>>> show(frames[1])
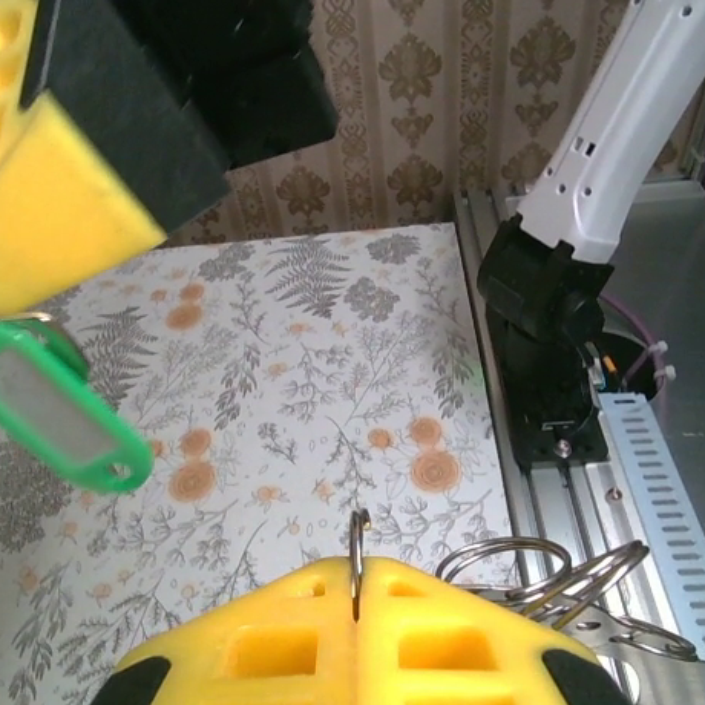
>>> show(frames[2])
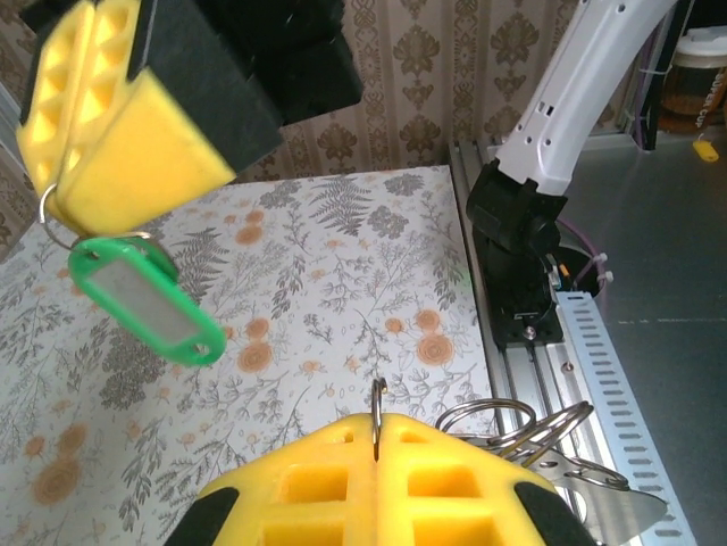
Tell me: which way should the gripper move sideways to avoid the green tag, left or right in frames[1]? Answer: right
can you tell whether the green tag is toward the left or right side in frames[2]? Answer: left
